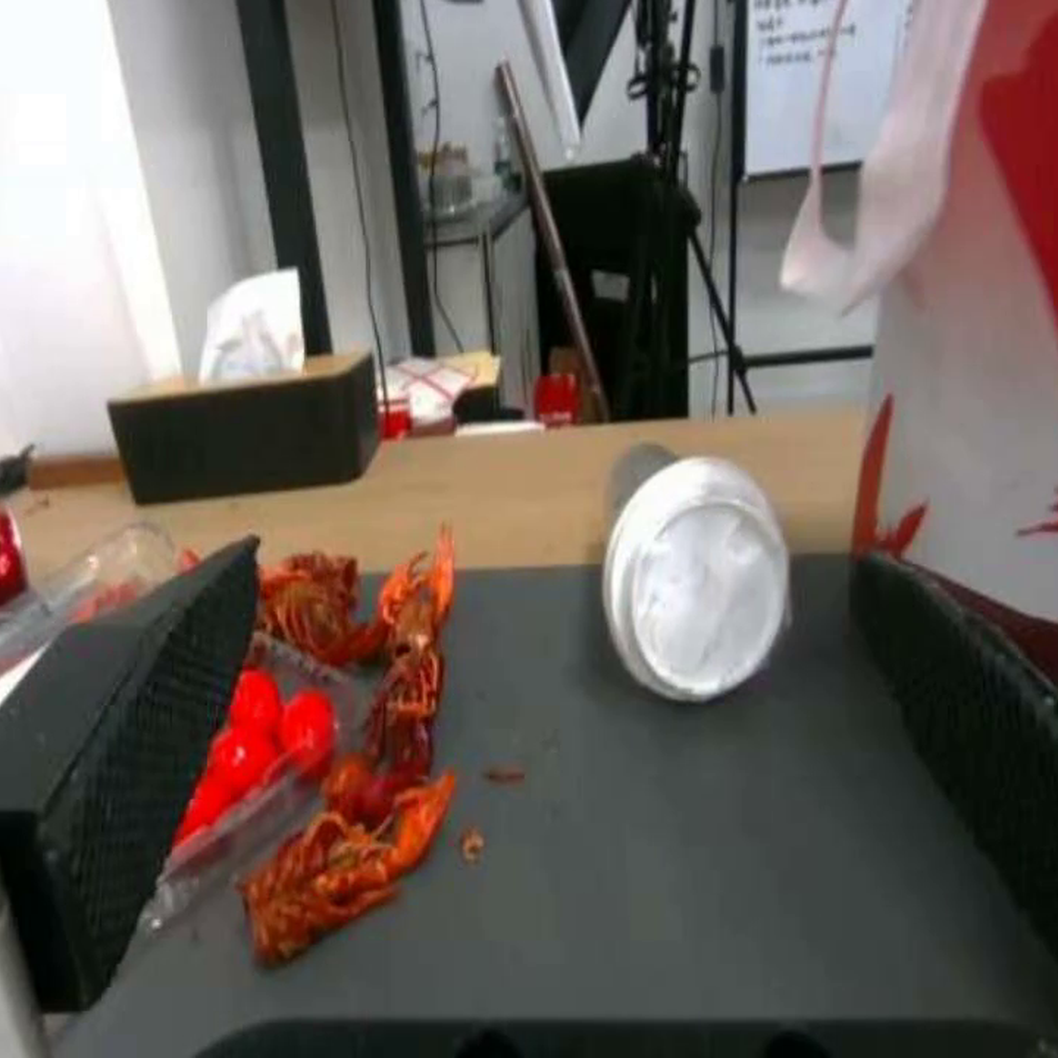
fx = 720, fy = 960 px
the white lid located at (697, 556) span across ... 8.4 centimetres
